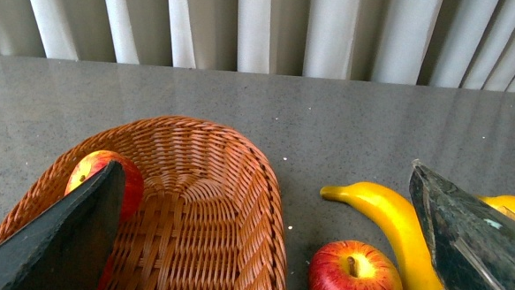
To line the gripper up with the wicker basket at (201, 244), it should move 1.5 in to the left and 8.8 in down.
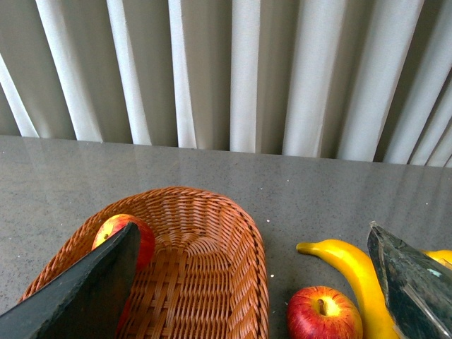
To line the gripper up with the apple at (320, 312), it should move 3.5 in to the right and 7.7 in down.
